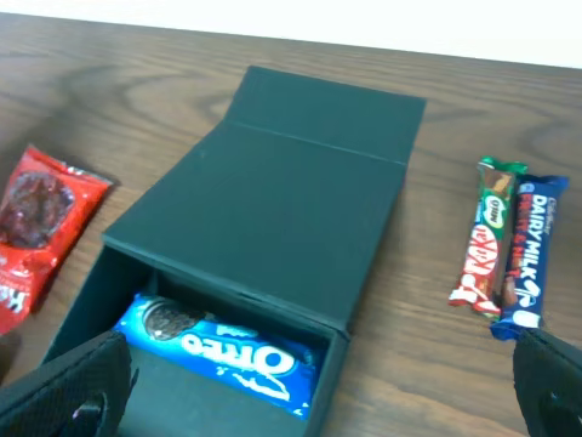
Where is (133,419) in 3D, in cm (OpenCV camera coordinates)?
(-13.2, 16.9, 34.0)

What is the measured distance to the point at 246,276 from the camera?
28.6cm

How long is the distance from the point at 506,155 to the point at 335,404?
0.27m

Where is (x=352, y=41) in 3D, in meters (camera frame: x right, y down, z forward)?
(0.068, -0.195, 0.428)

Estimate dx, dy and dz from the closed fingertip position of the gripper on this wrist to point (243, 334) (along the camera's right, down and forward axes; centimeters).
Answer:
(-4.3, 5.6, 21.6)

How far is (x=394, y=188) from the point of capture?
13.62 inches

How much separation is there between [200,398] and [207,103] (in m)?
0.30

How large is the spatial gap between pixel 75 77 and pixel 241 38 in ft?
0.70

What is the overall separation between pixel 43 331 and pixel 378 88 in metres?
0.41

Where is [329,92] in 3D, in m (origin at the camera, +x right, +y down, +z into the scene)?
(0.041, -0.133, 0.413)

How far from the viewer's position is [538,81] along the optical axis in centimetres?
36.8

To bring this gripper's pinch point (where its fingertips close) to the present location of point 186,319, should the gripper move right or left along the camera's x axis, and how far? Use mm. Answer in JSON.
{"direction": "left", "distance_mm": 89}

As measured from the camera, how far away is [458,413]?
0.29m

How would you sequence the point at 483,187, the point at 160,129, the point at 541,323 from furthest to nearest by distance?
1. the point at 160,129
2. the point at 483,187
3. the point at 541,323

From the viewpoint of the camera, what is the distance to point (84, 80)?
19.49 inches

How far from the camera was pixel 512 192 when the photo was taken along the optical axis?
325 mm

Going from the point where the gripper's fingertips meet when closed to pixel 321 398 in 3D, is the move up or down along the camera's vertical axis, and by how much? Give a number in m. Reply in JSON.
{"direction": "down", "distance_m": 0.089}

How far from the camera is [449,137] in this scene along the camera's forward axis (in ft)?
1.21

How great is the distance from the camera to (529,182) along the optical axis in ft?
1.05

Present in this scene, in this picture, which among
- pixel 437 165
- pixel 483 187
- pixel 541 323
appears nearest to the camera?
pixel 541 323

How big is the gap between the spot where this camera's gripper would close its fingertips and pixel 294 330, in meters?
0.24

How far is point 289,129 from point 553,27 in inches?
10.70

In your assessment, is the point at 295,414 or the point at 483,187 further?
the point at 483,187

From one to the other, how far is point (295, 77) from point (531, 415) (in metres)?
0.40

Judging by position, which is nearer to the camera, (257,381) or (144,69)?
(257,381)

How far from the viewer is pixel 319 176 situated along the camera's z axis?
1.192 feet

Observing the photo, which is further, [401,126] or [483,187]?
[401,126]
